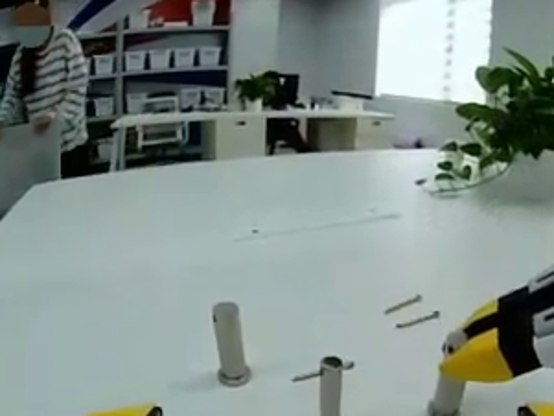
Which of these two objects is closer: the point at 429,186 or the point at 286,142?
the point at 429,186

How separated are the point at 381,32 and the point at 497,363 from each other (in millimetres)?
4531

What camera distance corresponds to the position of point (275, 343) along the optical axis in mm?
329

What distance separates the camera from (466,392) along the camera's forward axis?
251mm

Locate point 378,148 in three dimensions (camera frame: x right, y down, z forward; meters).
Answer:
(0.908, -0.554, 3.436)

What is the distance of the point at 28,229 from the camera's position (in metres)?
0.621

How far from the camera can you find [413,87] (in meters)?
3.686

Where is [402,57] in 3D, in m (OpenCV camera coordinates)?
(1.277, -1.625, 3.786)

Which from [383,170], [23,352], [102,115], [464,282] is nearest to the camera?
[23,352]

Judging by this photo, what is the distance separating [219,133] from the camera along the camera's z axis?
9.773 ft

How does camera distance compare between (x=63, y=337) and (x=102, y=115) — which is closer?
(x=63, y=337)

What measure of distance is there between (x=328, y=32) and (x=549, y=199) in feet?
16.629

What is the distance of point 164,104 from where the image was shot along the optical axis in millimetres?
4485

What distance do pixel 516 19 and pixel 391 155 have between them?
2.135 metres

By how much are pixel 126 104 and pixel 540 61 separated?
15.128ft

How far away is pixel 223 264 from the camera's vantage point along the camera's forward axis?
19.17 inches

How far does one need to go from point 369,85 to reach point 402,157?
3491 mm

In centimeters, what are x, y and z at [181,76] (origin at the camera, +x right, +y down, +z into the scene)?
(-129.5, -173.8, 485.7)

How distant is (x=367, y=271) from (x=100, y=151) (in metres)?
4.962

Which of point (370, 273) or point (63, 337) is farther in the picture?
point (370, 273)

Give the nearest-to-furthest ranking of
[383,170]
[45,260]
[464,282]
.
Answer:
[464,282] < [45,260] < [383,170]

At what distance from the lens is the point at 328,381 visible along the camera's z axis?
211mm

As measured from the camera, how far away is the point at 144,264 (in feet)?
1.600
